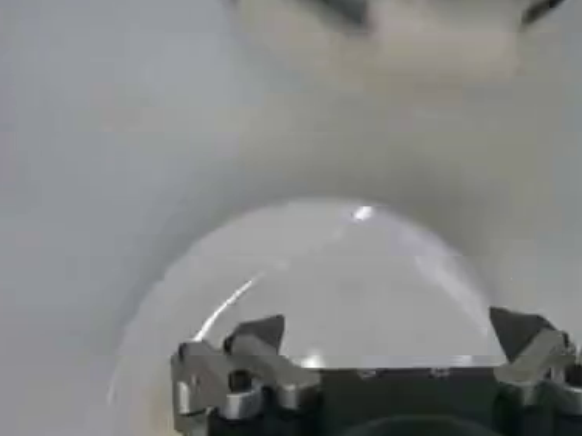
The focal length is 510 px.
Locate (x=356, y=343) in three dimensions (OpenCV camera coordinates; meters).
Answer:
(0.056, 0.107, 0.431)

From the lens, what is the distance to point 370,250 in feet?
1.396

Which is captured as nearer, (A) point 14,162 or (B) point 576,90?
(A) point 14,162

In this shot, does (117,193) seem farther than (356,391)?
Yes

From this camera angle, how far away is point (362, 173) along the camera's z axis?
0.450 m

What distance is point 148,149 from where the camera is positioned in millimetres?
437

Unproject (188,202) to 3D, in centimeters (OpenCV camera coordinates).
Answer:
(-8.2, -1.3, 43.5)

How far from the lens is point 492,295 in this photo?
0.449m

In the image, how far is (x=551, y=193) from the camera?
465 millimetres

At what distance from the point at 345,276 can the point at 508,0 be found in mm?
251

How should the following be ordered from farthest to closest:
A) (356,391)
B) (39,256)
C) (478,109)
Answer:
(478,109) → (39,256) → (356,391)

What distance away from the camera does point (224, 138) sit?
443 millimetres

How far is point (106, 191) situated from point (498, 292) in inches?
13.85

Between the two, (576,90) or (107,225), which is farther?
(576,90)

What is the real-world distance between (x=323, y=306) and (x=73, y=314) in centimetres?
19.4

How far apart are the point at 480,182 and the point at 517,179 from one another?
1.57 inches

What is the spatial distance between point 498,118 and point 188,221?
30.3cm

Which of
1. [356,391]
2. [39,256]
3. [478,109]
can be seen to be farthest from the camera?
[478,109]

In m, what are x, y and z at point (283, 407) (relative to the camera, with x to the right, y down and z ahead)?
(-0.001, 0.047, 0.128)

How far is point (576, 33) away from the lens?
48.5 cm

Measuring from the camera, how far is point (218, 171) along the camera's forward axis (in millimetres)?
440

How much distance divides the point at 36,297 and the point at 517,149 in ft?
1.424

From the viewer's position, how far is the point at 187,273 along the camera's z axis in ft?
1.353
